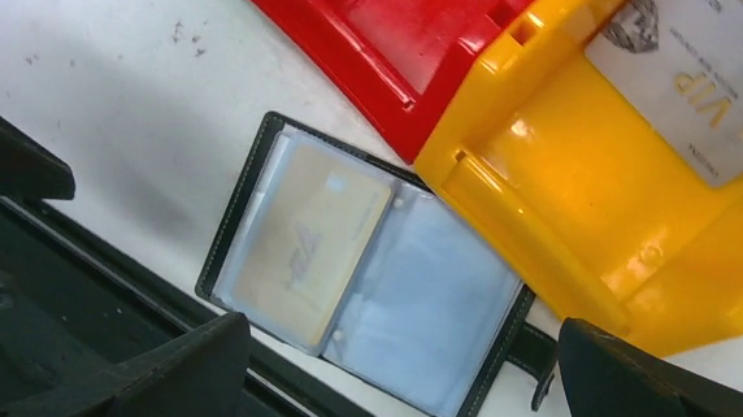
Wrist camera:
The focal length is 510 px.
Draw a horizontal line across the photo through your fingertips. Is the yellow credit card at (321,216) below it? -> Nope
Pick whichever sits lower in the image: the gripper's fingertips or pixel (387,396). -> Pixel (387,396)
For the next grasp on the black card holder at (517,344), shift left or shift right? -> Right
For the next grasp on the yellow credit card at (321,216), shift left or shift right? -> Left
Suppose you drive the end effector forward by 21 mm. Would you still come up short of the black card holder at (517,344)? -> Yep
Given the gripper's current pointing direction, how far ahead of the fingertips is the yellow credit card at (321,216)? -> 0.093 m
